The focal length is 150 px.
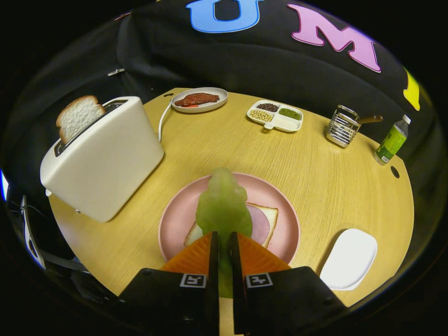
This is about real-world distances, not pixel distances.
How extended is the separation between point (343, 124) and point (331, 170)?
0.536ft

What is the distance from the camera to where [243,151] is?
12.96 inches

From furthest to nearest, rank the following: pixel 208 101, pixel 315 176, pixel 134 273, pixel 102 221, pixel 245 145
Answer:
pixel 208 101 → pixel 245 145 → pixel 315 176 → pixel 102 221 → pixel 134 273

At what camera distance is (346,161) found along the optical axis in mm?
305

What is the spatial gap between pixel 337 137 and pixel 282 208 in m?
0.308

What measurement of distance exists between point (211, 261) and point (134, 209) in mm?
215

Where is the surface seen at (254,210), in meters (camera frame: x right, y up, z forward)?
(0.044, -0.068, 0.208)

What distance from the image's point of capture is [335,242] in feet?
0.580

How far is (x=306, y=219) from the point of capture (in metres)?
0.220

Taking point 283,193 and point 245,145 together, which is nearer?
point 283,193

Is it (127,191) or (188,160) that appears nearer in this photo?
(127,191)

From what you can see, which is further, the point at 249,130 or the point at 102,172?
the point at 249,130

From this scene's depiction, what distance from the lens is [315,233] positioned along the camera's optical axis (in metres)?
0.200

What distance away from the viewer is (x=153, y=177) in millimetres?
284

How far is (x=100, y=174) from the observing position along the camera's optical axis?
0.175 m

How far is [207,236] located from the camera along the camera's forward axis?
12.5 cm

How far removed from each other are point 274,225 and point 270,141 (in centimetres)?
23.4

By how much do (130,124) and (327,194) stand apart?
377 millimetres

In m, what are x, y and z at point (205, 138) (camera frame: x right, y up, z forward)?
(-0.046, 0.082, 0.361)

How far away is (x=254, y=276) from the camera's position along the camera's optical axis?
0.203ft

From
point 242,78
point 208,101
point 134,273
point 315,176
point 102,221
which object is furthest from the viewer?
point 242,78

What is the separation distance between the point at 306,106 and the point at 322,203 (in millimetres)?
474

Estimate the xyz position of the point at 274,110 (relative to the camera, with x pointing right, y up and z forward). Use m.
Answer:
(0.156, 0.210, 0.433)
